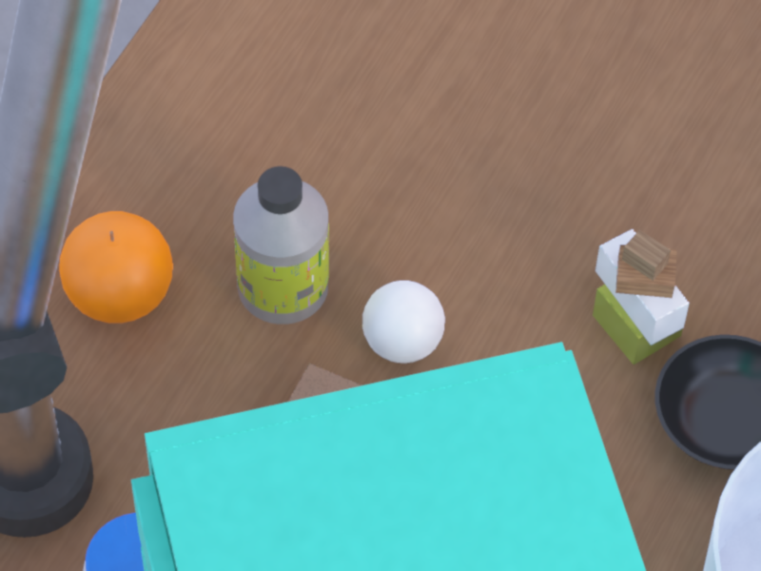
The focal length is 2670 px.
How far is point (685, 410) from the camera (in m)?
1.835
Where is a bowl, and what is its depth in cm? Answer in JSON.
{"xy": [712, 399], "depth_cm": 184.0}
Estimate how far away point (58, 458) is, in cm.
176.1
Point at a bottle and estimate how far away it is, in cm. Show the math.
Pixel: (282, 247)
Opposite edges: (235, 245), (327, 245)
Span in the image = 327 - 235 = 92 px
Actual span ≈ 6.3 cm
Distance from the camera = focal length · actual span / span in the image = 2670 · 6.3 / 92 = 182.8 cm
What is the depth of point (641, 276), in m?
1.790
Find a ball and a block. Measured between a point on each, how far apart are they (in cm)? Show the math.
Ball: at (403, 322), depth ≈ 181.1 cm
Block: at (646, 255), depth ≈ 177.8 cm
Difference in the image plane ≈ 16.8 cm
Depth difference = 181.1 - 177.8 = 3.3 cm
Straight-line distance = √(difference in the image plane² + depth difference²) = √(16.8² + 3.3²) = 17.1 cm
